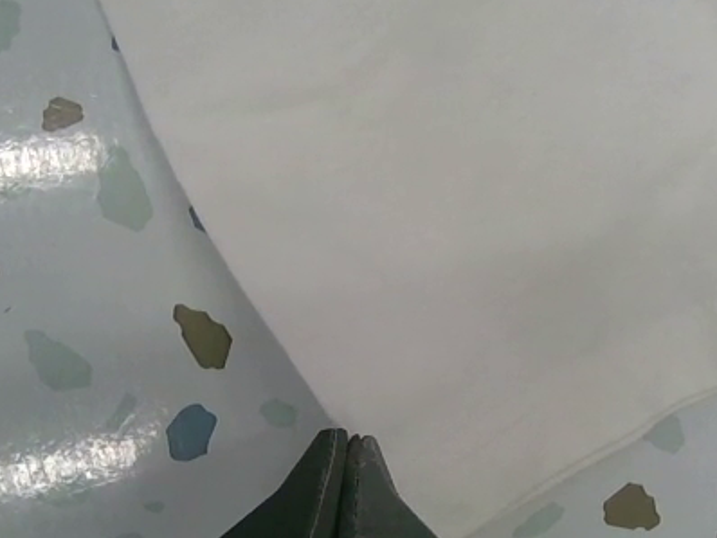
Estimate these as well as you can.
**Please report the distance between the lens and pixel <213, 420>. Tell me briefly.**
7.3 inches or so.

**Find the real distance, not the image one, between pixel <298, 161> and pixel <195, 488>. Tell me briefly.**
About 3.6 inches.

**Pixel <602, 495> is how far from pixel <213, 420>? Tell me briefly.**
Close to 4.6 inches.

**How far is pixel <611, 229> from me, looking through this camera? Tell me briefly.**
The depth is 7.9 inches.

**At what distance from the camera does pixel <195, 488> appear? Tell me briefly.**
It's roughly 7.3 inches from the lens.

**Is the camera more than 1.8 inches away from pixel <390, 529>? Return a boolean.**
true

